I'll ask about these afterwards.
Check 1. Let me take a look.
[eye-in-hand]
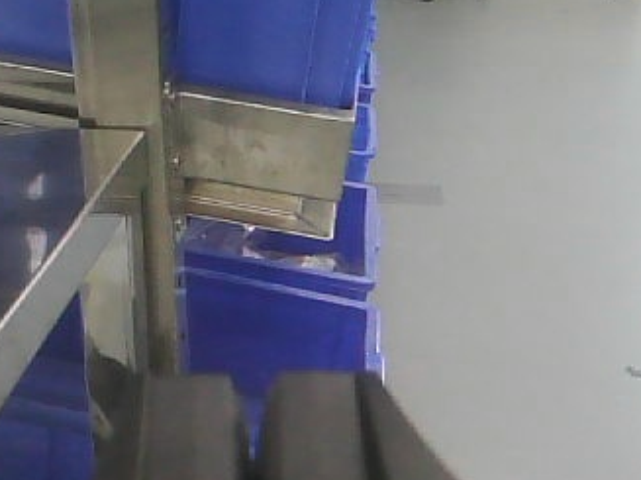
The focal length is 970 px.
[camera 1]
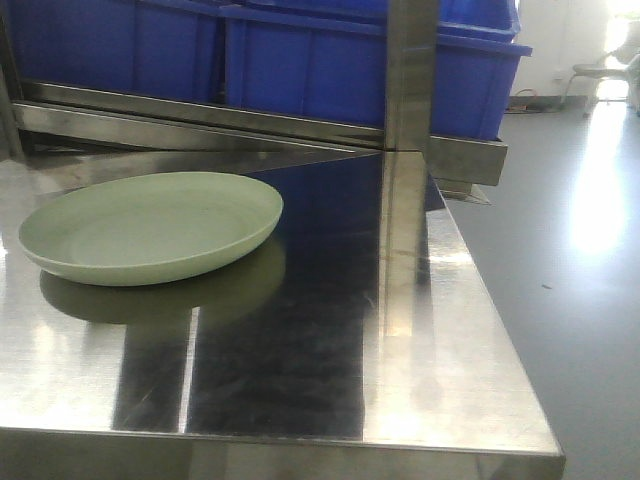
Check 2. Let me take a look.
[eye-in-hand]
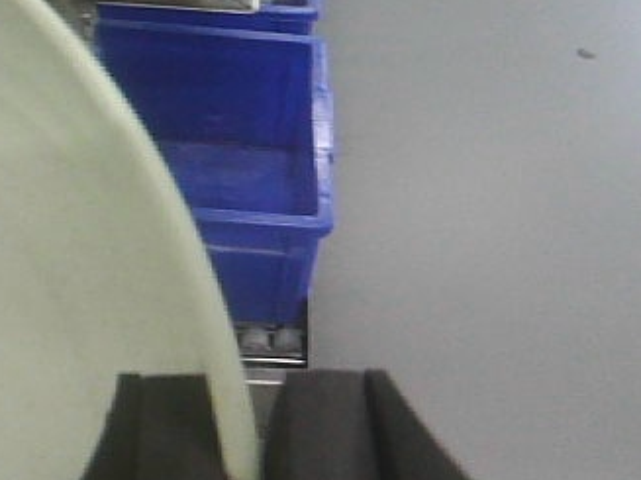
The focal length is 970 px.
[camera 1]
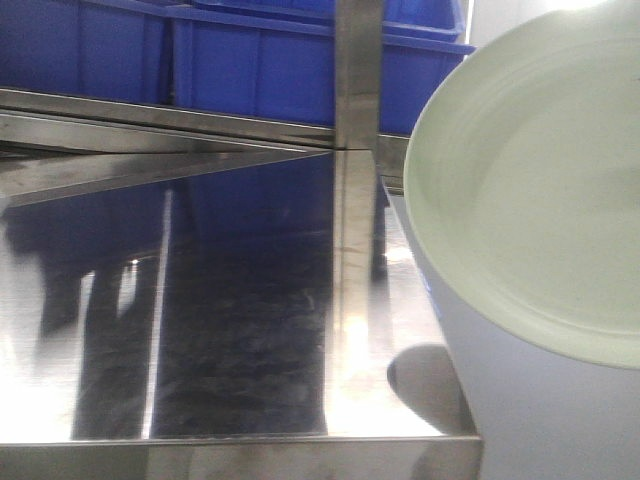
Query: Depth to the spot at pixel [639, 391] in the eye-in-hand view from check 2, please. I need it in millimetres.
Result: 1286 millimetres
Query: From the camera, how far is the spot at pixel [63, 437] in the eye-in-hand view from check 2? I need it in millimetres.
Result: 145 millimetres
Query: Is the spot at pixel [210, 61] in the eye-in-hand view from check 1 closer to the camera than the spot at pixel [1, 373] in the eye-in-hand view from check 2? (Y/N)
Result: N
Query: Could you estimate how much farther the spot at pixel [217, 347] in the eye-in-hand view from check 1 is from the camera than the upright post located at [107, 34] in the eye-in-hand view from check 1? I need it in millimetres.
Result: 792 millimetres
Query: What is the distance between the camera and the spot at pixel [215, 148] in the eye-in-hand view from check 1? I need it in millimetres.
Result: 720 millimetres
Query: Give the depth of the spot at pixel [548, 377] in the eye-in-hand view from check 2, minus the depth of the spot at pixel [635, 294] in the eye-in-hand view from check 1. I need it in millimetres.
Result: -777 millimetres
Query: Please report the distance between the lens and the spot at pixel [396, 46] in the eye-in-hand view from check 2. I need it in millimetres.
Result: 1826 millimetres
